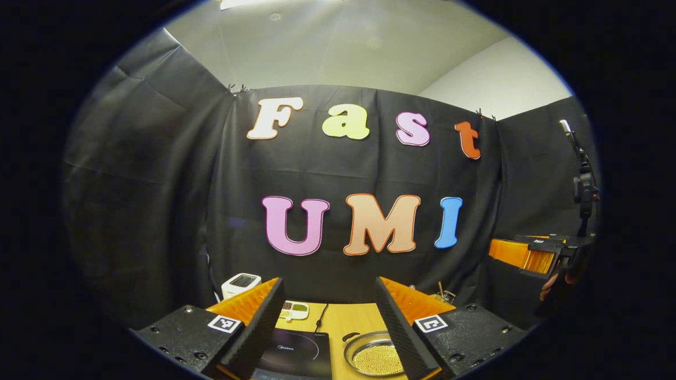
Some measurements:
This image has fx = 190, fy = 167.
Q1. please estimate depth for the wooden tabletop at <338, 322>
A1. I'd estimate 55.4cm.

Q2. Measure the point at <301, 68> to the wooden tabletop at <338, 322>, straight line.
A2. My estimate is 216.5cm.

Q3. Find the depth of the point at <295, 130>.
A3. I'd estimate 79.1cm.

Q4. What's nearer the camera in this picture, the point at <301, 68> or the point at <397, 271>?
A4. The point at <397, 271> is nearer the lens.

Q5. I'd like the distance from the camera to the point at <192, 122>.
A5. It's roughly 59.1cm from the lens.

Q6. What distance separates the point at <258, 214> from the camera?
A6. Roughly 73.9cm.

